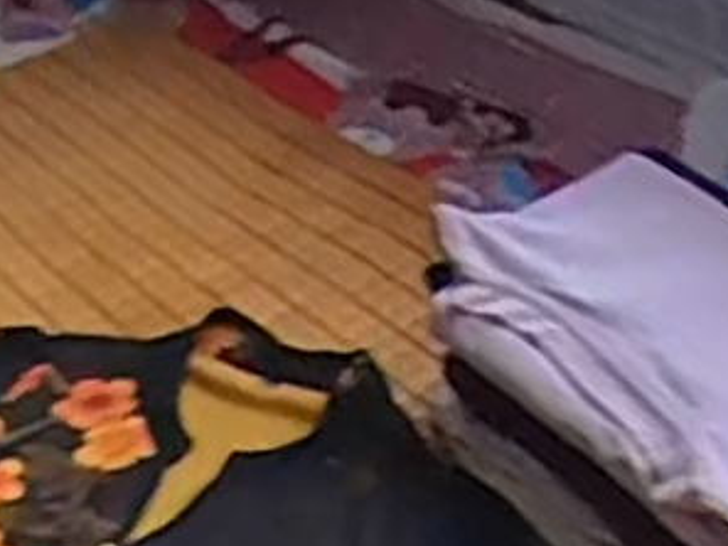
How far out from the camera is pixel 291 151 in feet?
4.43

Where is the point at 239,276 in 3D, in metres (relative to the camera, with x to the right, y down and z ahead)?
(-0.098, 0.003, 1.186)

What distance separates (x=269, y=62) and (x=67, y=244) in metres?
0.35

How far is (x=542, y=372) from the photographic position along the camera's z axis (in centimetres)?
85.3

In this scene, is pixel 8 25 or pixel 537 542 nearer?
pixel 537 542

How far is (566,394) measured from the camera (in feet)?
2.73

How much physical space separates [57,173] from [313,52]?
291mm

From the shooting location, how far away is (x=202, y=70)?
1499 millimetres

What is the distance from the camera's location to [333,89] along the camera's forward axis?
4.689 feet

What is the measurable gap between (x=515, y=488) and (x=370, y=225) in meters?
0.36

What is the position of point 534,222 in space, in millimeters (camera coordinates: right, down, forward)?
(106, -31, 928)

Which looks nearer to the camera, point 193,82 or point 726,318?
point 726,318

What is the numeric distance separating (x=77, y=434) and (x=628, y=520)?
400 mm

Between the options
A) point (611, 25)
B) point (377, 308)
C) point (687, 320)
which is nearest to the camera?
point (687, 320)

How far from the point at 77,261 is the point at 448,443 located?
402 mm

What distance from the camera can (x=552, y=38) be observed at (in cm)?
148.1

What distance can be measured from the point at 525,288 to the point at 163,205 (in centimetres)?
48.6

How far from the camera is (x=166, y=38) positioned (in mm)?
1535

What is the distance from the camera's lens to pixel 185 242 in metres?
1.23

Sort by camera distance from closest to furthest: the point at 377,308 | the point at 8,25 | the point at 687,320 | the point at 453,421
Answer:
1. the point at 687,320
2. the point at 453,421
3. the point at 377,308
4. the point at 8,25

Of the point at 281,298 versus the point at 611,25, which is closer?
the point at 281,298

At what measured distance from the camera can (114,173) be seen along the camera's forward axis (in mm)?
1350

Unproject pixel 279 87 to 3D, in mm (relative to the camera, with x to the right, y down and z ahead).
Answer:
(-82, -180, 1463)
